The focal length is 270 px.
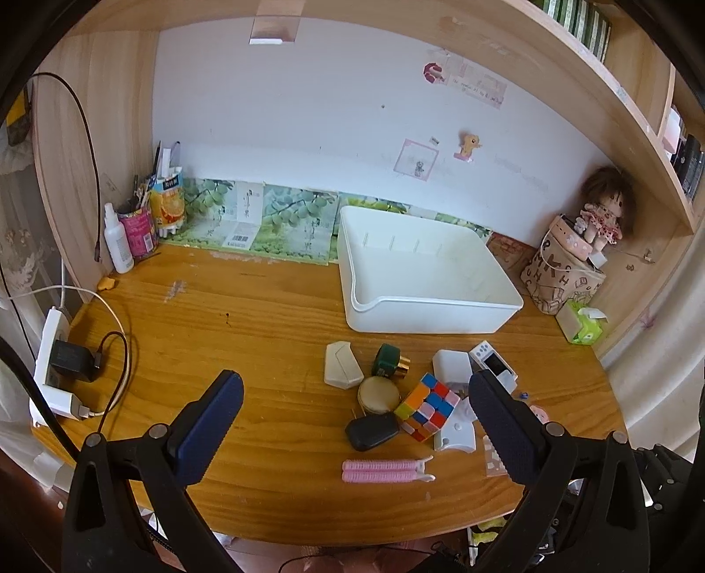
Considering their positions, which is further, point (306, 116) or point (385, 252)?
point (385, 252)

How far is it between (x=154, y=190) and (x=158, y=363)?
1.030 feet

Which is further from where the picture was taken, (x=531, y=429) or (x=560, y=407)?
(x=560, y=407)

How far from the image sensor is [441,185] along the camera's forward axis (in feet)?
1.64

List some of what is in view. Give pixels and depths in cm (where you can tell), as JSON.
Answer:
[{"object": "spray bottle", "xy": [117, 239]}, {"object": "white bin", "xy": [422, 281], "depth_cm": 52.8}, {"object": "colourful cube", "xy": [426, 406], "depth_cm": 27.6}]

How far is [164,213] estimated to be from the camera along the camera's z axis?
41.4 centimetres

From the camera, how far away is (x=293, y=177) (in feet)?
1.59

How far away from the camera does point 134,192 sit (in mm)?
324

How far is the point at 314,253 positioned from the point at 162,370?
0.34 meters

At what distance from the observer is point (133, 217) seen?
344 mm

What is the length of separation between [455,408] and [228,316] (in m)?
0.34

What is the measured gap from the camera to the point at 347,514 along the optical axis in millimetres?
218

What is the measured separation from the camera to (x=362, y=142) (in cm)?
44.0

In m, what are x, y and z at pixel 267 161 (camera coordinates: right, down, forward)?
(-0.164, -0.256, 0.455)

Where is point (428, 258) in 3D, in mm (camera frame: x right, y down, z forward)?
(171, -82, 591)

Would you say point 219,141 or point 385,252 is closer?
point 219,141

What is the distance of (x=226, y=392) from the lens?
88 millimetres

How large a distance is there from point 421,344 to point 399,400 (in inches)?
4.68
